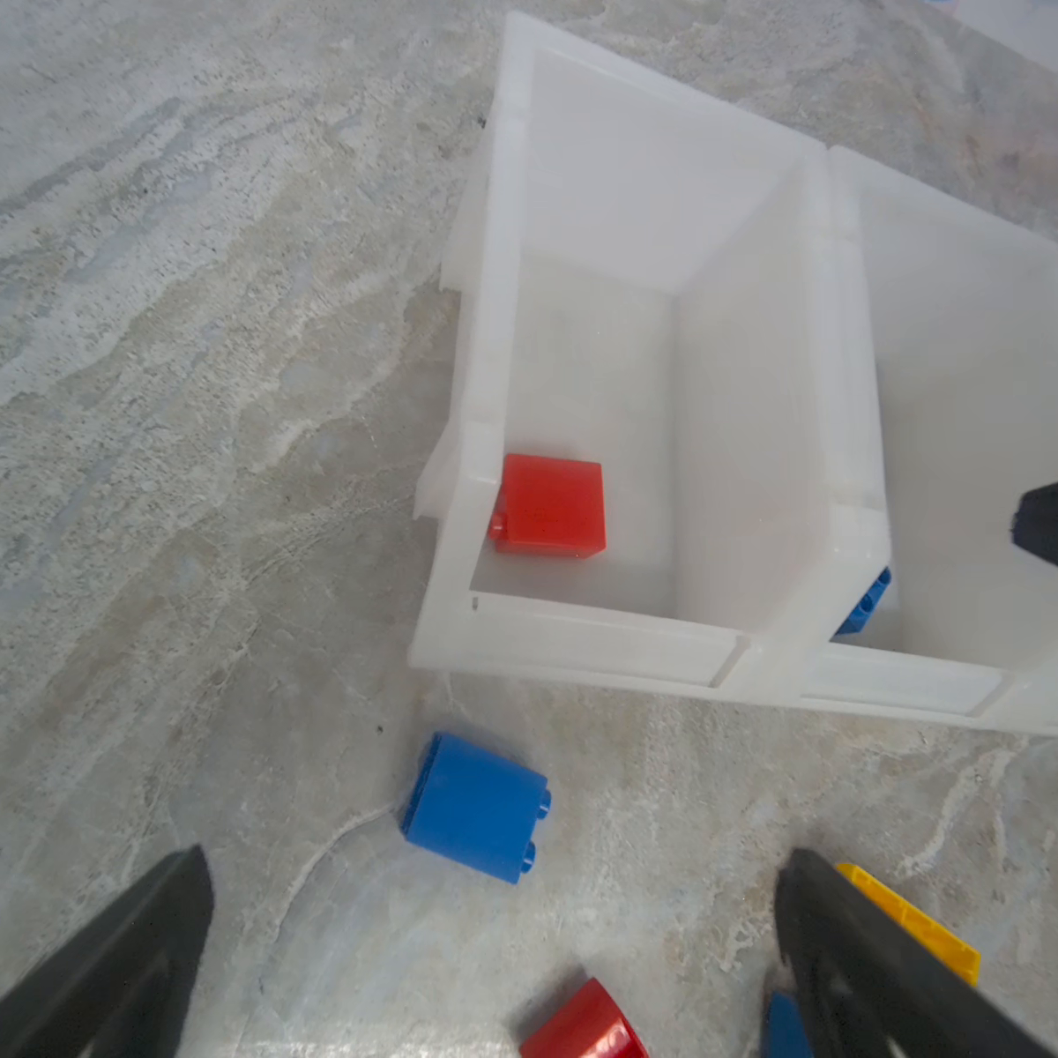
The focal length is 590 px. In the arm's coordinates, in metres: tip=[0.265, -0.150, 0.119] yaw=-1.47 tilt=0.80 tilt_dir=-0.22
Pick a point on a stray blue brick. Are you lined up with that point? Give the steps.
Stray blue brick: at (475, 805)
Spot straight below the gripper: (393, 792)
Error right in the image ~ 0.023 m
Error up in the image ~ -0.002 m
Image right, in the arm's axes = (cos(yaw), sin(yaw)) = (cos(-1.47), sin(-1.47)) = (0.101, -0.995)
Image up, in the arm's axes = (-sin(yaw), cos(yaw)) = (0.995, 0.101)
Move = error right * image right + error up * image up = 0.023 * (0.101, -0.995) + (-0.002) * (0.995, 0.101) = (0.000, -0.023) m
Goal = tip + move = (0.265, -0.150) + (0.000, -0.023) = (0.265, -0.173) m
Distance to move = sqrt(0.000**2 + (-0.023)**2) = 0.023 m
Lined up (within 0.02 m)? 0.023 >= 0.02, so no
